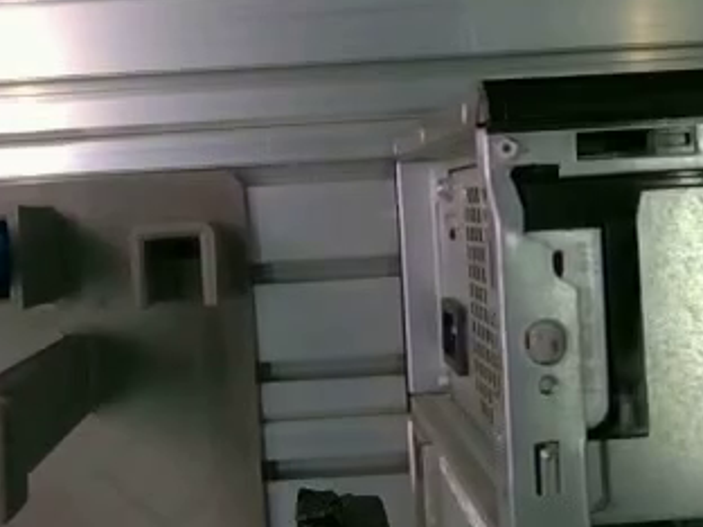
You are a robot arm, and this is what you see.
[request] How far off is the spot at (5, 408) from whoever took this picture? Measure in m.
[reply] 0.221 m
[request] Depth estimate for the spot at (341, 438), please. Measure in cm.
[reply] 36.7 cm
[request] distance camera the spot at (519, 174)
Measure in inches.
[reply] 7.7 in
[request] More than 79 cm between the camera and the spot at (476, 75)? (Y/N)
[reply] N
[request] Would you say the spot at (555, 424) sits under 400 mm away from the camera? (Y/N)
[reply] Y
